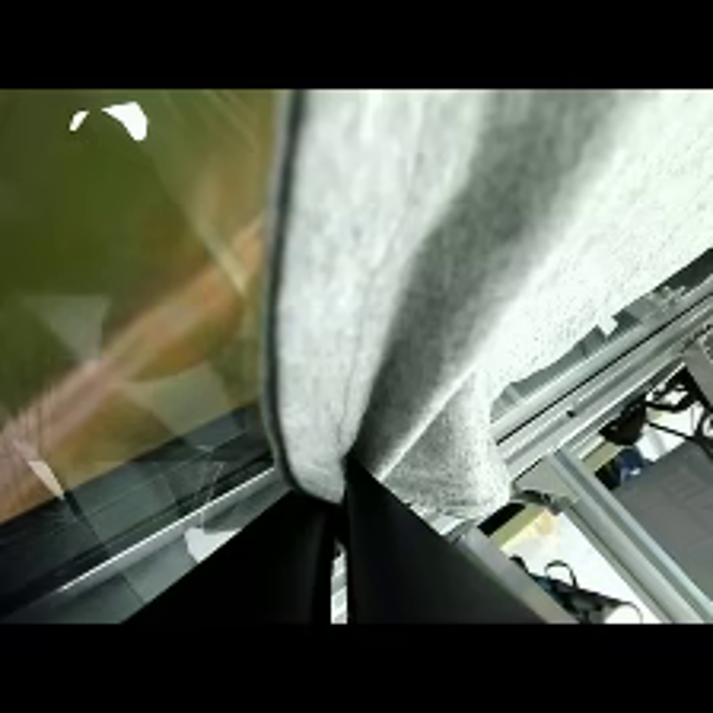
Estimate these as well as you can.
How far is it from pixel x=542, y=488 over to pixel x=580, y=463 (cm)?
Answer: 3 cm
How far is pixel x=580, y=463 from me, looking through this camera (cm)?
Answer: 44 cm
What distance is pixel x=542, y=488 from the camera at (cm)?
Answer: 43 cm
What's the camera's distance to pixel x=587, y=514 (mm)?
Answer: 432 mm
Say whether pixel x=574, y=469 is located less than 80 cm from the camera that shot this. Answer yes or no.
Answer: yes
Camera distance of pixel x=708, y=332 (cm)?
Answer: 52 cm
